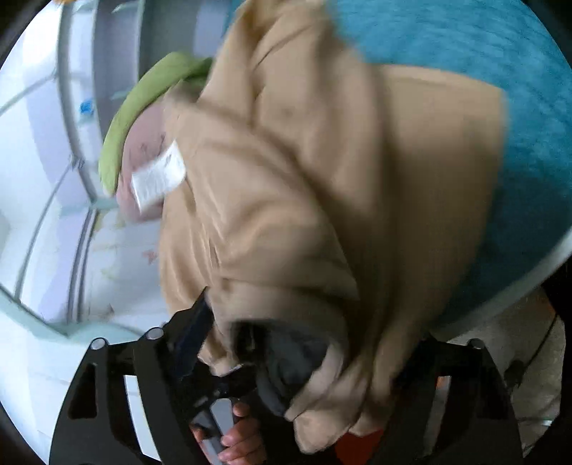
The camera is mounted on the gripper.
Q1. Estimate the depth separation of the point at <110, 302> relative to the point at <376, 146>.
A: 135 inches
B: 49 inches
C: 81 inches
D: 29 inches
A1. D

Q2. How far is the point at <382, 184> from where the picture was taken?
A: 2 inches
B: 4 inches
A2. B

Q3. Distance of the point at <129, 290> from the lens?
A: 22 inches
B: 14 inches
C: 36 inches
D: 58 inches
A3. C

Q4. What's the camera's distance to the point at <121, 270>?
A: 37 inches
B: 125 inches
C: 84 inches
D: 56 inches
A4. A

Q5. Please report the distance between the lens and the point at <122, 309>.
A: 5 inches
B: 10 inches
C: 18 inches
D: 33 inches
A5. D

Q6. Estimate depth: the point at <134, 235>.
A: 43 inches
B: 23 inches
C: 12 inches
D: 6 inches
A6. A

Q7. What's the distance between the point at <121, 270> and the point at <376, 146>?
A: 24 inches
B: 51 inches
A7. B

